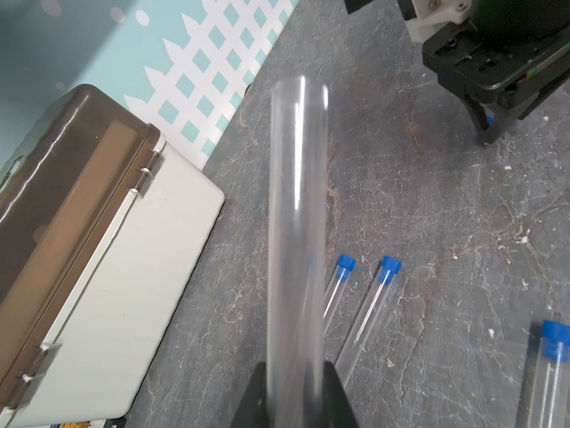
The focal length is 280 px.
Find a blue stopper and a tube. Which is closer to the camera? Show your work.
Blue stopper: at (559, 334), depth ≈ 17.0 cm
Tube: at (300, 373), depth ≈ 6.7 cm
Depths: 6.7 < 17.0
Closer to the camera: tube
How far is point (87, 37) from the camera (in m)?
0.415
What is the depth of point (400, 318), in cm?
23.3
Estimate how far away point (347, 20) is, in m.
0.495
